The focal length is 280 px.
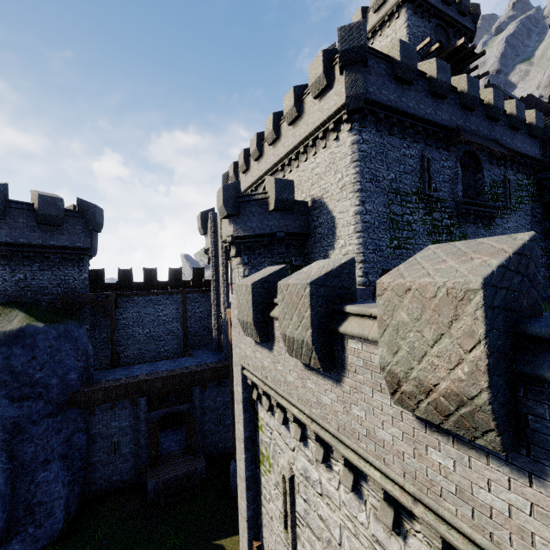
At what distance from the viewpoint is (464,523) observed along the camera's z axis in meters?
3.35

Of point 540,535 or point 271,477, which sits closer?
point 540,535

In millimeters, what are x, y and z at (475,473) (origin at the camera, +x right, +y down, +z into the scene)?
(2369, 2338, 3246)

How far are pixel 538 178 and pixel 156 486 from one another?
3469 cm

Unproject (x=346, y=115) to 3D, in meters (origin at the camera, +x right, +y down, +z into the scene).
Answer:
(3.66, -8.12, 14.02)

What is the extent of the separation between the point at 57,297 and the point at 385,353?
21.6m

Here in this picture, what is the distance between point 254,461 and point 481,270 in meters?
11.1

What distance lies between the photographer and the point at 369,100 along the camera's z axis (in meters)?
13.7

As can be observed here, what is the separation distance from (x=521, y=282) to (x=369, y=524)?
219 inches

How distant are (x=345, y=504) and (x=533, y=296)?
5.89 meters

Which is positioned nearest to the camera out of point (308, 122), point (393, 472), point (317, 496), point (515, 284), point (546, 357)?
point (546, 357)

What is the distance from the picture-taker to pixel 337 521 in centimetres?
638

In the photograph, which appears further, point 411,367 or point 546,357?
point 411,367

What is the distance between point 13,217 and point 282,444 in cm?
1948

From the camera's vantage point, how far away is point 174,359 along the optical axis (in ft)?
66.1

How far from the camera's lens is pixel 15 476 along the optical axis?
12.4 metres

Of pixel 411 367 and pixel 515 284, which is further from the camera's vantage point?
pixel 411 367

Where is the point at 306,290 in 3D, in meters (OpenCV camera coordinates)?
(0.62, 0.31, 5.41)

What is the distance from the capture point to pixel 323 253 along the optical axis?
647 inches

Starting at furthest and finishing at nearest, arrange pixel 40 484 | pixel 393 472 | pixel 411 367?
pixel 40 484, pixel 393 472, pixel 411 367

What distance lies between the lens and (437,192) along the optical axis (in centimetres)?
1662

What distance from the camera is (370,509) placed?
5430 millimetres

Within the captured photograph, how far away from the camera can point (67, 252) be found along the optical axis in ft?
60.8
